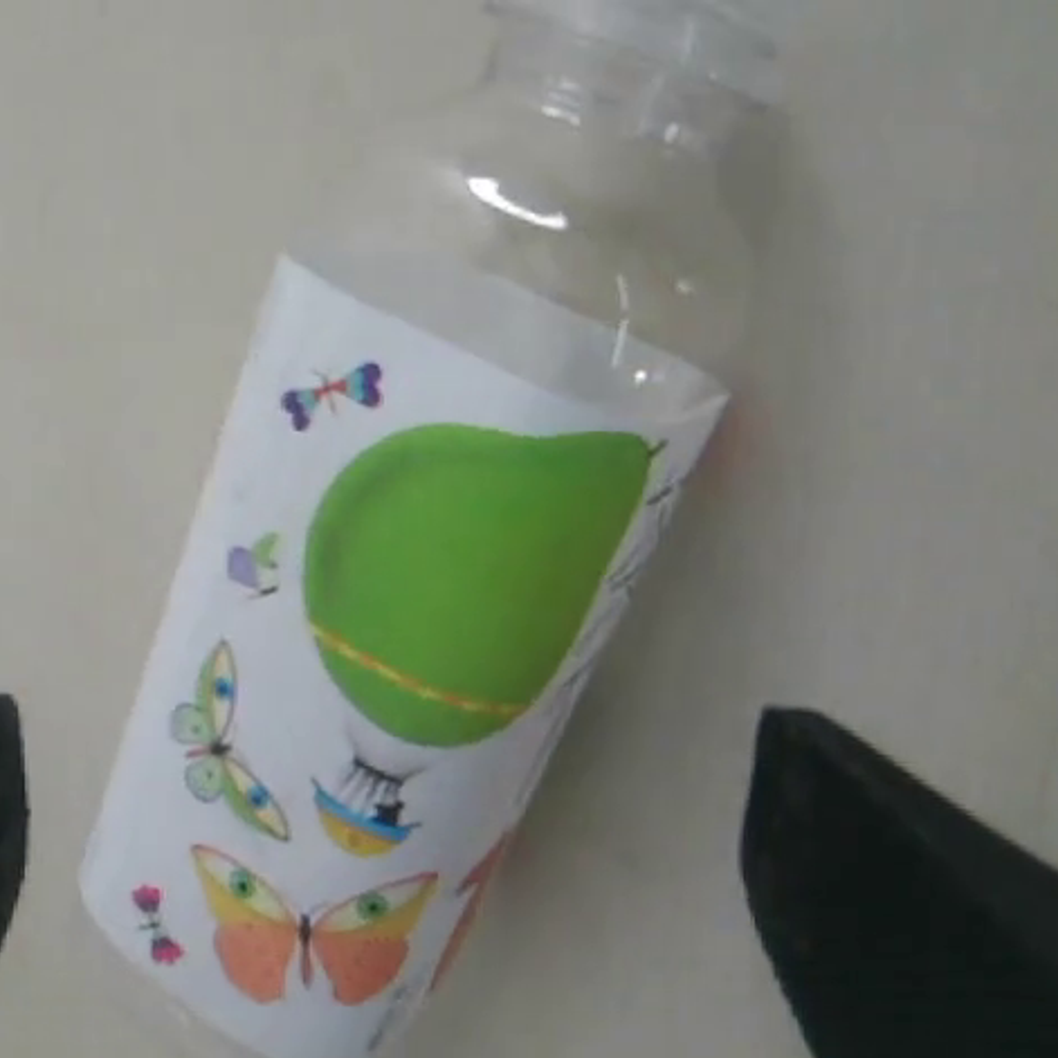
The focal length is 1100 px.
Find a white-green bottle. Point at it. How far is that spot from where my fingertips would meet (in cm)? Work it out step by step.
Where the fingertips would meet: at (402, 783), depth ≈ 12.0 cm
White-green bottle: at (477, 405), depth ≈ 13.4 cm
Ahead = object depth − fingertip depth = 13.4 − 12.0 = 1.4 cm
Right of the fingertips ≈ 0.9 cm
Down from the fingertips ≈ -4.2 cm
Total distance = √(ahead² + right² + down²) = √(1.4² + 0.9² + (-4.2)²) = 4.5 cm
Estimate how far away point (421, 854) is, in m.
0.155
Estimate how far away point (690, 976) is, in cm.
19.9
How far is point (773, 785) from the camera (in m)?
0.113
